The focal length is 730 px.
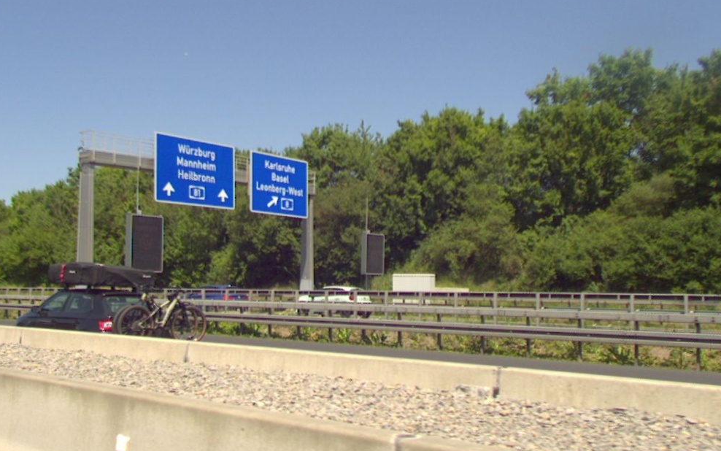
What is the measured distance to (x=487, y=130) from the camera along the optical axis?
161ft

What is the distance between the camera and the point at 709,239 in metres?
36.1

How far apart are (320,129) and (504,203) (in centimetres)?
1680

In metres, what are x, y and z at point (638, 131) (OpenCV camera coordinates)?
(17.19, -5.63, 47.42)

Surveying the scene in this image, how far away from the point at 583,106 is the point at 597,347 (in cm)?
2537

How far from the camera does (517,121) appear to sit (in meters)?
46.0

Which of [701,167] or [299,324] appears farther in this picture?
[701,167]

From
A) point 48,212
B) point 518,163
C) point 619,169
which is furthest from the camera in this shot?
point 48,212

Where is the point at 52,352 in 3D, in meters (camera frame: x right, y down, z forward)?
(-3.59, 1.44, 8.16)

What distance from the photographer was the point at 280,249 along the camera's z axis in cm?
5275

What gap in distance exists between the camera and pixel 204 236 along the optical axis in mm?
56497

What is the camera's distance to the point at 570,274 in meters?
39.3

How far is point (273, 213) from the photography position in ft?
142

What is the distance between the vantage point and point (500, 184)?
155 feet

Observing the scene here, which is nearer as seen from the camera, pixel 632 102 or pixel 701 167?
pixel 701 167

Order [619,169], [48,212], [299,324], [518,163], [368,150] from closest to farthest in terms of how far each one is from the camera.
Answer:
1. [299,324]
2. [619,169]
3. [518,163]
4. [368,150]
5. [48,212]

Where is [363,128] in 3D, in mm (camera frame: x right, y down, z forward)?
(98, -6895, 54269)

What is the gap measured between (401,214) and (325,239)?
209 inches

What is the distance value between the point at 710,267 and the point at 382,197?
20.3 metres

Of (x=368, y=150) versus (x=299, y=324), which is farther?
(x=368, y=150)

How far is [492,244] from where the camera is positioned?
1724 inches

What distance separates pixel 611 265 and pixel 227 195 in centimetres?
2063

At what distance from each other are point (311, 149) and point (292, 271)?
8999 mm
